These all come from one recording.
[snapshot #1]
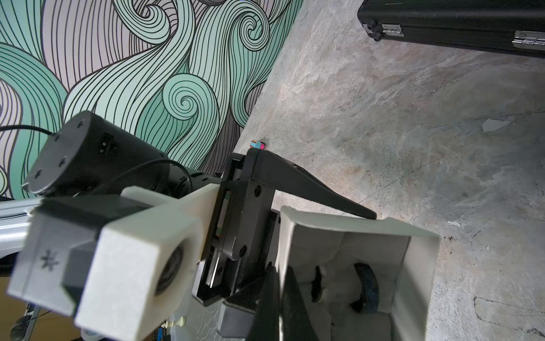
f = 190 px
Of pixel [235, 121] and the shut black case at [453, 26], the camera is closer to the shut black case at [453, 26].
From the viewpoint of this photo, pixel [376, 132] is 0.314 metres away.
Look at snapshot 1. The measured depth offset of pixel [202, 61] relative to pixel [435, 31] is 0.343 metres.
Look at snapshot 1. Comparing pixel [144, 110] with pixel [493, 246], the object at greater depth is pixel [144, 110].
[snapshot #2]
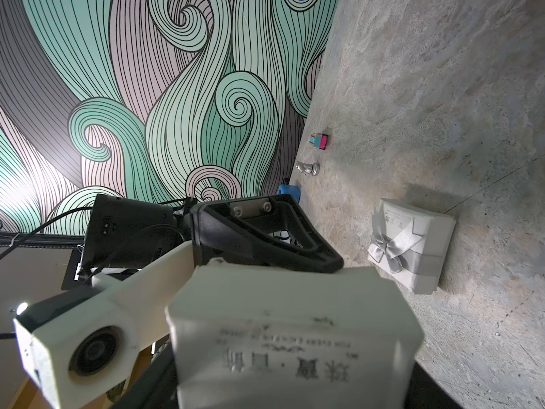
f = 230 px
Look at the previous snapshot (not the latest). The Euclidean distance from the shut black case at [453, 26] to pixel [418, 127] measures 0.114 metres.
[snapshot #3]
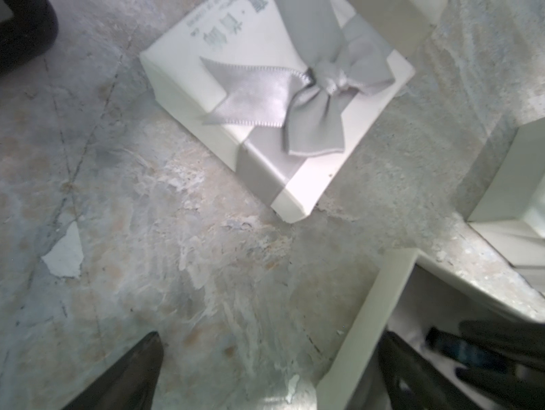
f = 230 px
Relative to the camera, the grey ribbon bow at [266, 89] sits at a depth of 0.078 metres.
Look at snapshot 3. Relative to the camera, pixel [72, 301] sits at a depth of 0.093 metres.
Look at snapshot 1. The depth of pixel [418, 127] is 0.272 metres.
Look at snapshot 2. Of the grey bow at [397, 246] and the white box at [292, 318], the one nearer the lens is the white box.
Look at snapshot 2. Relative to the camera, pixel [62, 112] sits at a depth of 0.586 metres.
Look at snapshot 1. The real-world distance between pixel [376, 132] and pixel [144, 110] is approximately 0.635 metres.
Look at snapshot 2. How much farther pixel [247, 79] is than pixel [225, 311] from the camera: 0.557 metres.
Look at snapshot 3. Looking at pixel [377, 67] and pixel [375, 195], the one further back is pixel [375, 195].
